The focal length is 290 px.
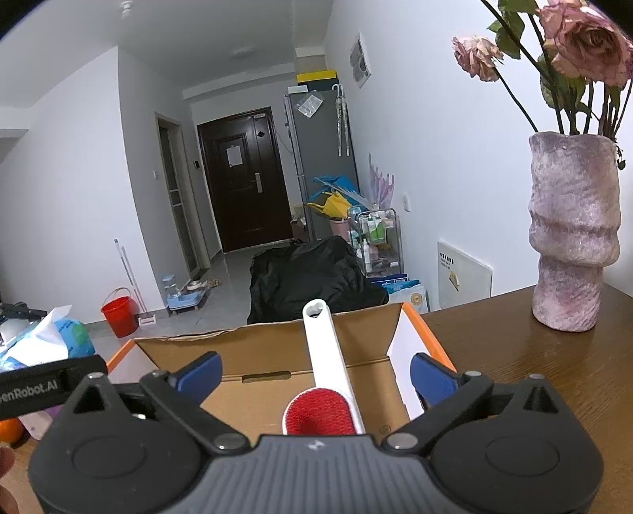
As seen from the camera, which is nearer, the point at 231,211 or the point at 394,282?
the point at 394,282

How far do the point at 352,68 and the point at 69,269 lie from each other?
3.133 metres

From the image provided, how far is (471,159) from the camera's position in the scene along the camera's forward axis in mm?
831

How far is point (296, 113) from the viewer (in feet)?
7.803

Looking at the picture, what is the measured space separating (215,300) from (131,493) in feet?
9.101

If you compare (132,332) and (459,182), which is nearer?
(459,182)

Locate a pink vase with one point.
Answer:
(574, 237)

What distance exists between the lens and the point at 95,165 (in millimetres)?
1885

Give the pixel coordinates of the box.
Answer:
(269, 336)

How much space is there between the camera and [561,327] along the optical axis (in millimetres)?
272

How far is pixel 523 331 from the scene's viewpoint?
301 millimetres

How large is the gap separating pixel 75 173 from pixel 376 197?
269.9 cm

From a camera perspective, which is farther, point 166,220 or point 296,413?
point 166,220

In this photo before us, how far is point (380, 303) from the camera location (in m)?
1.082

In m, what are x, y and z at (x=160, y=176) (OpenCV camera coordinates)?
(-1.666, -1.159, 2.654)

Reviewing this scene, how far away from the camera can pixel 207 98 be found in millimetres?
3563

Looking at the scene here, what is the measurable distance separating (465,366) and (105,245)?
2.819 meters

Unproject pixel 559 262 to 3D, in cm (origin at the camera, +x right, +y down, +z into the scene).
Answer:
(28.5, -2.7, 26.0)

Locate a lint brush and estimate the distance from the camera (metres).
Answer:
(317, 415), 0.187 metres

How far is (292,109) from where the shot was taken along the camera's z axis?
2.365 metres
